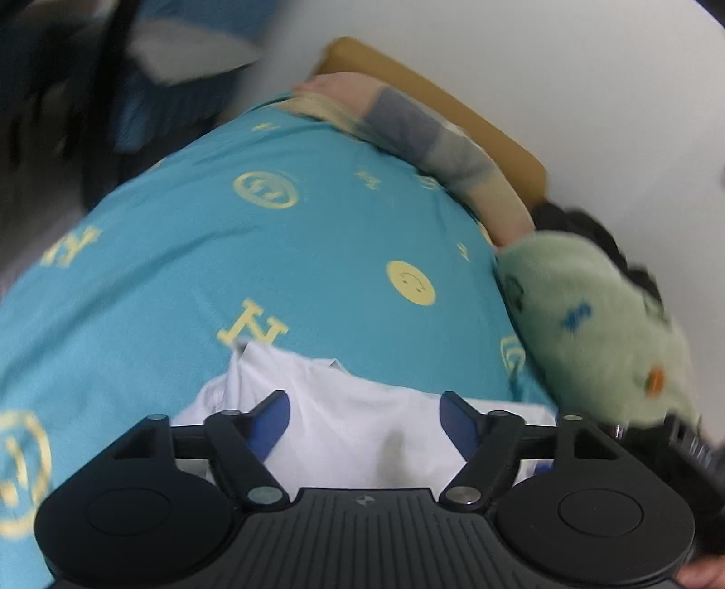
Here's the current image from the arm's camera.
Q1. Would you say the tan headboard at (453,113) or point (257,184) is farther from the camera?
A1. The tan headboard at (453,113)

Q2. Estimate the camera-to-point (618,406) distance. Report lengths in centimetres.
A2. About 36.7 centimeters

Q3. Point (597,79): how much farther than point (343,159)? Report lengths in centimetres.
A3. About 21.9 centimeters

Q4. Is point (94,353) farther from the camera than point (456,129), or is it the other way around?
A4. Point (456,129)

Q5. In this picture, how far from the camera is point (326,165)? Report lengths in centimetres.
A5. About 50.0 centimeters

